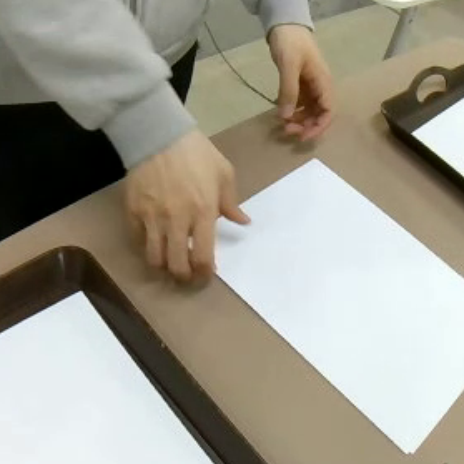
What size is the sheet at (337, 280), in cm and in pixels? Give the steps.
True size: about 29.8 cm
Edges: (246, 201), (463, 390)
Size in pixels = sqrt((463 - 246)^2 + (390 - 201)^2) = 288 px
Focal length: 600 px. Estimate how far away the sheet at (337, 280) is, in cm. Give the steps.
Distance = focal length * true size / size in pixels = 600 * 29.8 / 288 = 62.1 cm
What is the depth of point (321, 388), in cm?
53.3
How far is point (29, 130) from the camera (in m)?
0.699
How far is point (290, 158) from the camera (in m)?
0.683
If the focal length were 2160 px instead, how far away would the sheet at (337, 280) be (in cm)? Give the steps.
Distance = focal length * true size / size in pixels = 2160 * 29.8 / 288 = 223.5 cm
